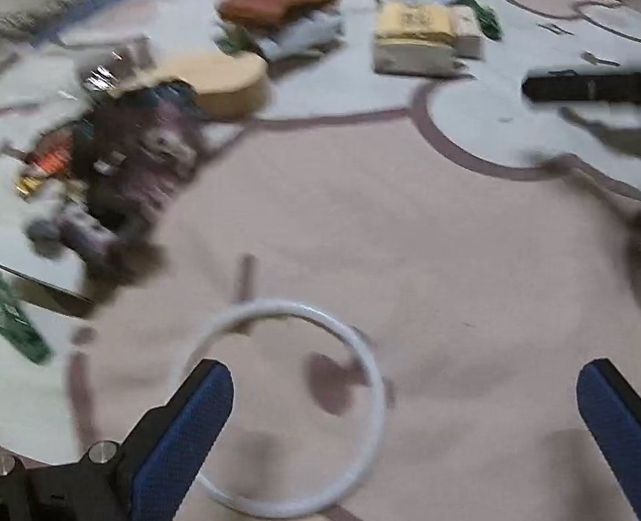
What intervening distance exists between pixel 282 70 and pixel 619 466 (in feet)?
0.925

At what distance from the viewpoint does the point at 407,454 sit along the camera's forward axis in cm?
12.8

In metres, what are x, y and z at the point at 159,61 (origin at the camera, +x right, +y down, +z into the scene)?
(-0.138, -0.156, 0.291)

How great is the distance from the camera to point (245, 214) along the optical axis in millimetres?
196

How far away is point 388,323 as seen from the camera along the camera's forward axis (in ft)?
0.516

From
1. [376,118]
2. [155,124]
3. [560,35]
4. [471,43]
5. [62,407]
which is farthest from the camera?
[560,35]

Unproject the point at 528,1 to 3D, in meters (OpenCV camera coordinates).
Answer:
(0.201, -0.269, 0.324)

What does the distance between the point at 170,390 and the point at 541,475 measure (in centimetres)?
14.0

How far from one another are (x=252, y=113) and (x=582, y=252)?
0.200 metres

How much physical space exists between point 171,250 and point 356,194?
9.3cm

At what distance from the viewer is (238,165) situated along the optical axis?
0.216 meters

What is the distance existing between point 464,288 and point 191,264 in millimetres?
121

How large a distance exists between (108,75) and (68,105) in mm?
44

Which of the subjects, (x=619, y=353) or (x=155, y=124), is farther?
(x=155, y=124)

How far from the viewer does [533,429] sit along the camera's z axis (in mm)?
124

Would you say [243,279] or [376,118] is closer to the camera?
[243,279]

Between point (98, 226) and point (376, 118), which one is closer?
point (98, 226)

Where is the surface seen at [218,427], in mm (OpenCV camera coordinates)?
(-29, 44, 103)

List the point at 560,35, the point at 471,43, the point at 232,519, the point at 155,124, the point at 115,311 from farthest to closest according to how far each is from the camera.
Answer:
1. the point at 560,35
2. the point at 471,43
3. the point at 155,124
4. the point at 115,311
5. the point at 232,519

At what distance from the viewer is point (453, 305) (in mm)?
158

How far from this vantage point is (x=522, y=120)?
0.709 ft

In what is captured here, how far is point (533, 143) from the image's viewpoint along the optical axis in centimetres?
20.4

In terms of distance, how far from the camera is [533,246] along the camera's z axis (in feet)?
0.550
